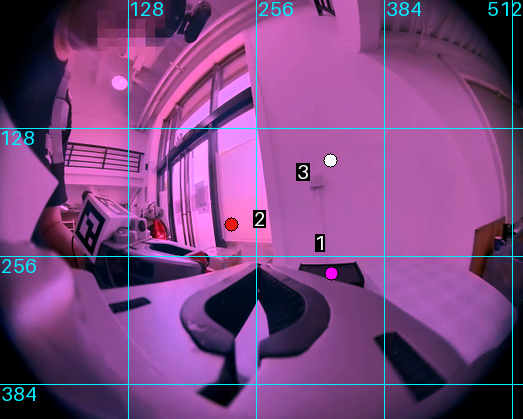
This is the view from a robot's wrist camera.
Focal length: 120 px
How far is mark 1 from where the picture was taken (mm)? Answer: Roughly 409 millimeters.
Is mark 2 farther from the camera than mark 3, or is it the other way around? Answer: Mark 2.
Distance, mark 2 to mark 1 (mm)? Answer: Roughly 1318 millimeters.
